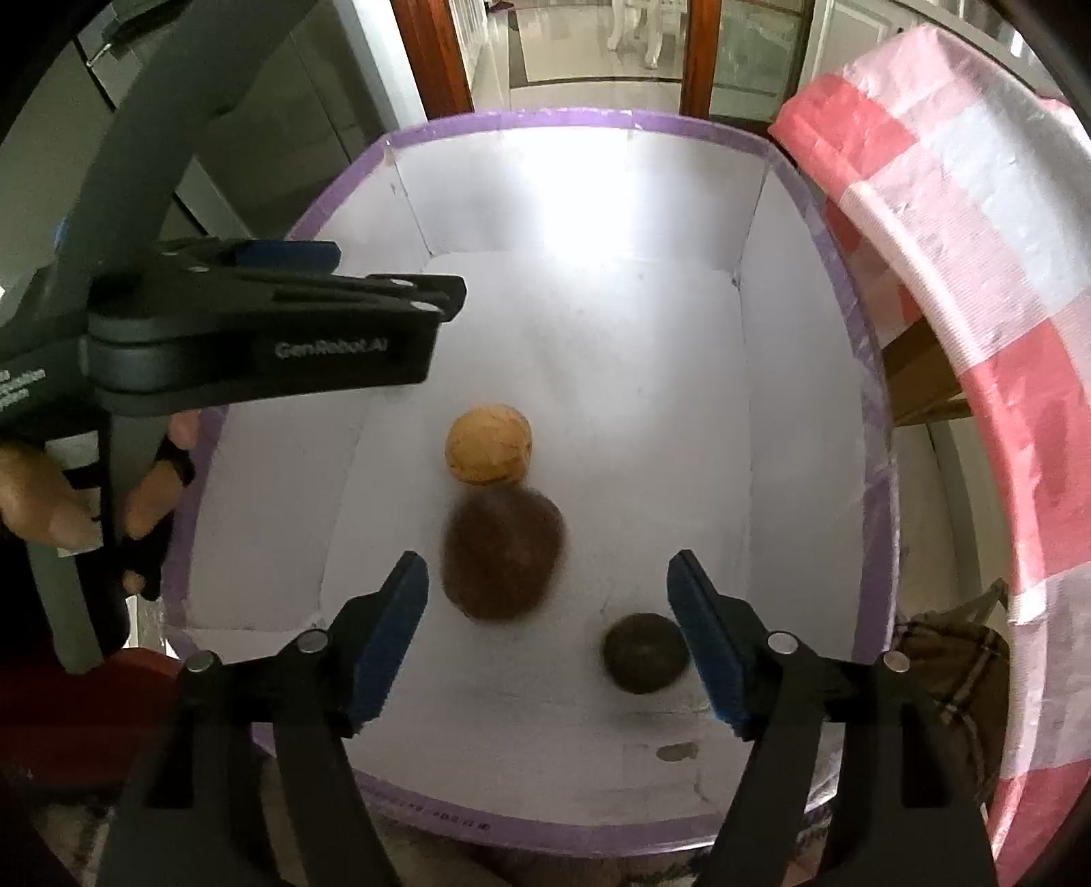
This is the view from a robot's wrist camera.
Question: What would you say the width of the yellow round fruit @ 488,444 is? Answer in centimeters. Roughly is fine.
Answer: 4 centimeters

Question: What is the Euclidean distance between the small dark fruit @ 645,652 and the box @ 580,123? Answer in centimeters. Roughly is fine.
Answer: 29 centimeters

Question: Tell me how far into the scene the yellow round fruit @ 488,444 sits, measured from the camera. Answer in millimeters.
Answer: 194 millimeters

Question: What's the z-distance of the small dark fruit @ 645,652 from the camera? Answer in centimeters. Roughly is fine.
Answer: 18 centimeters

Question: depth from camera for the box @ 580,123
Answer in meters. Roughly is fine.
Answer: 0.19 meters

